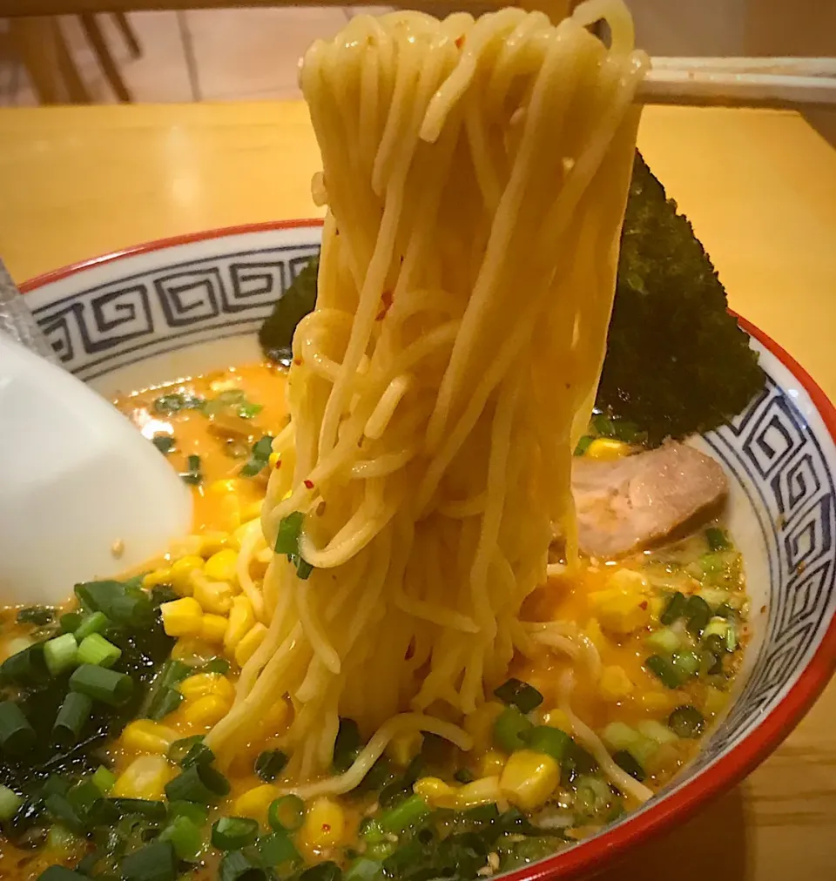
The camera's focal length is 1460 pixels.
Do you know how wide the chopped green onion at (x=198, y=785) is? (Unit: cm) 0.8 centimeters
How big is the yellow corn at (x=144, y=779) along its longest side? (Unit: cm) 1.4 centimeters
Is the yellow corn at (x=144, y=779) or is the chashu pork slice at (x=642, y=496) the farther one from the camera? the chashu pork slice
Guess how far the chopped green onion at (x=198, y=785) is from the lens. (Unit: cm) 30.0 centimeters
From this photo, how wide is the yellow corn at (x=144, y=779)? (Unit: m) 0.010 meters
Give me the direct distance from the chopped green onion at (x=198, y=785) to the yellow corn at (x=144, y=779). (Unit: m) 0.012 meters
